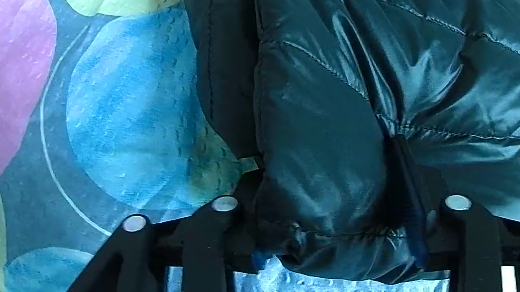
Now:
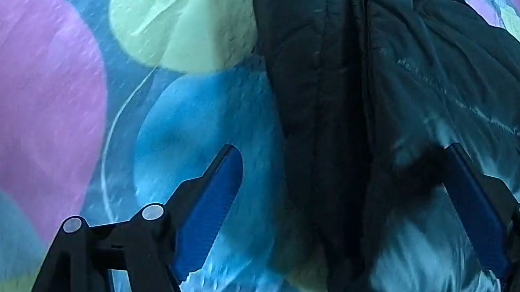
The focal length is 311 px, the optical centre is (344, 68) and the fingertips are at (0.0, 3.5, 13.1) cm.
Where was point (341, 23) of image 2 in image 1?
out of view
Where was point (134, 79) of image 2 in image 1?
[78, 29]
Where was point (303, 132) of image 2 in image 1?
[201, 39]
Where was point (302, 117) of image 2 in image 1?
[199, 24]
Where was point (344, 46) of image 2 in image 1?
out of view
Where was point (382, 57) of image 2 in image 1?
out of view
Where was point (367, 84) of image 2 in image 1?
out of view
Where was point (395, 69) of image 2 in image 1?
out of view
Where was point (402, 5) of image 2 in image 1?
out of view
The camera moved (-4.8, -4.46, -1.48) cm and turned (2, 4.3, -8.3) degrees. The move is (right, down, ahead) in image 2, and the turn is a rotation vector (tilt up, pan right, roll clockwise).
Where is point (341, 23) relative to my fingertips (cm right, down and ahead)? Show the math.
Match in image 1: out of view, so can't triangulate
Depth by eye ≈ 15.1 cm
Right of the camera = (x - centre x) × depth / focal length = (341 - 344) × 15.1 / 311 = -0.1 cm
Down from the camera = (y - centre y) × depth / focal length = (23 - 68) × 15.1 / 311 = -2.2 cm
From the fingertips = (right, down, depth) - fingertips = (-0.1, -2.2, 15.1) - (0.0, 3.5, 13.1) = (-0.1, -5.7, 2.0) cm
Is that point where the fingertips would close? no
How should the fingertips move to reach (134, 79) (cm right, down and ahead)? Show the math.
Match in image 1: (78, 29)
Lens distortion: too large to triangulate
Depth by eye ≈ 12.7 cm
Right of the camera ≈ -10.3 cm
Down from the camera ≈ 0.5 cm
From the fingertips = (right, down, depth) - fingertips = (-10.3, 0.5, 12.7) - (0.0, 3.5, 13.1) = (-10.3, -3.0, -0.4) cm
Is that point where the fingertips would close? no
